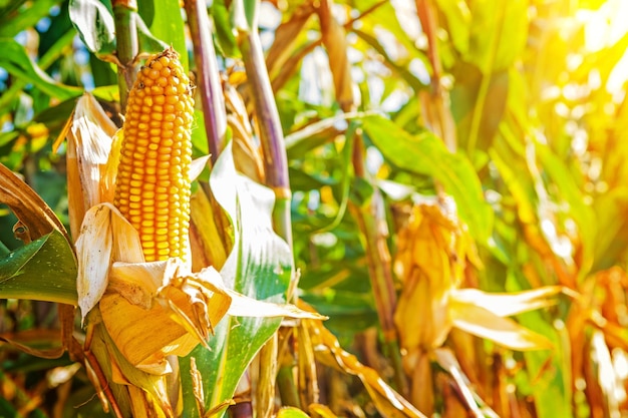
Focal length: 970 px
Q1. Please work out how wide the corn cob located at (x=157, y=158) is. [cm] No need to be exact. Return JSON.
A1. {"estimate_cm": 5}

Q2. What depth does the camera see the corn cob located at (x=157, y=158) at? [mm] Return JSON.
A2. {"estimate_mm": 655}

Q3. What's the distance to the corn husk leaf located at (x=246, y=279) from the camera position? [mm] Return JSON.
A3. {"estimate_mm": 738}

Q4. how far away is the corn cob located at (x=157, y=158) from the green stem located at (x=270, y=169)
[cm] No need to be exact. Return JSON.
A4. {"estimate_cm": 21}

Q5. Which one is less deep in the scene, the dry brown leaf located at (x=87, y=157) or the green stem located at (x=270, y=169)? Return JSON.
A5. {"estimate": "dry brown leaf"}

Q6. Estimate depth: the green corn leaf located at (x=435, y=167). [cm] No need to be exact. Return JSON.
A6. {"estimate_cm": 105}

